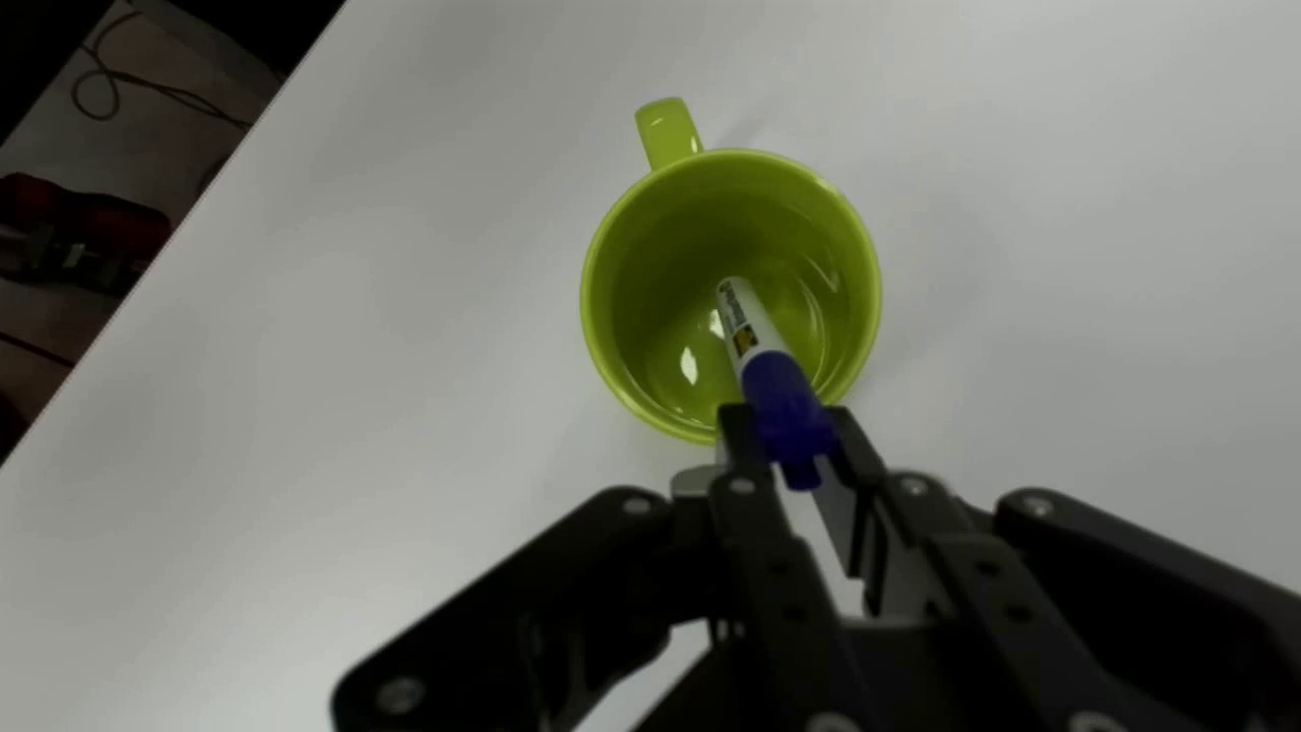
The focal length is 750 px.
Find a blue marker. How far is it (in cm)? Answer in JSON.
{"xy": [797, 430], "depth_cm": 15.5}
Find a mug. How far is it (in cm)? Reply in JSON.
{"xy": [729, 215], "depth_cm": 25.0}
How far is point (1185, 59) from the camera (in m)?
0.29
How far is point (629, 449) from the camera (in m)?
0.31
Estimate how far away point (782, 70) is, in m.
0.32
